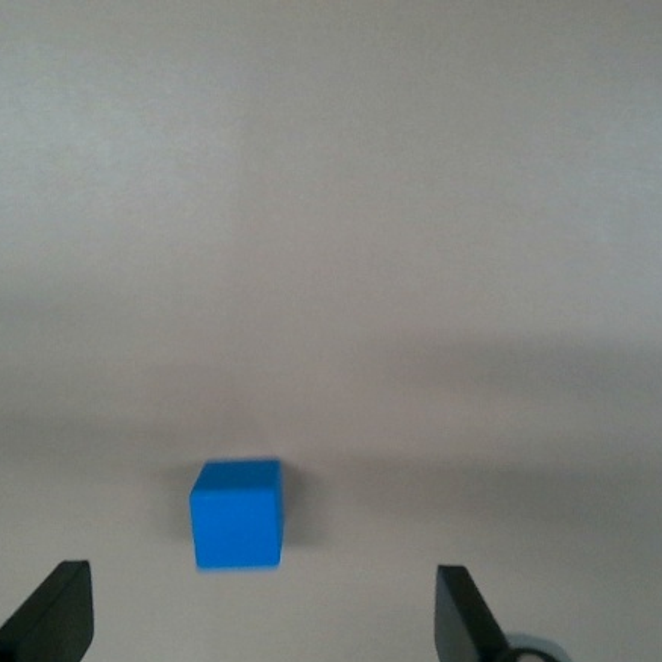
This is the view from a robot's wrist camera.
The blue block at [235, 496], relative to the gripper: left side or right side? left
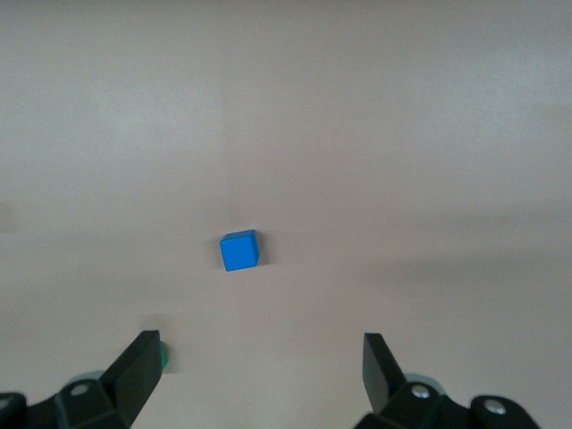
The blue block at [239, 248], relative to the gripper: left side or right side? left
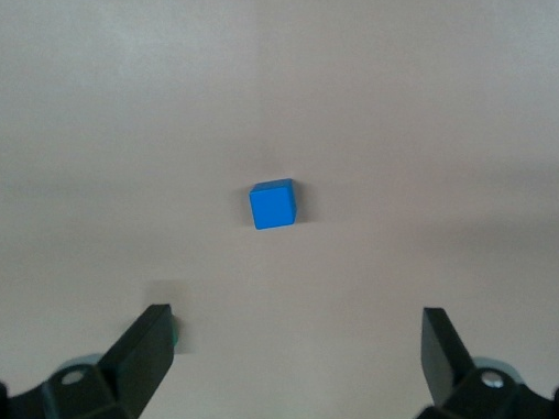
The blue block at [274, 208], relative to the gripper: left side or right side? left
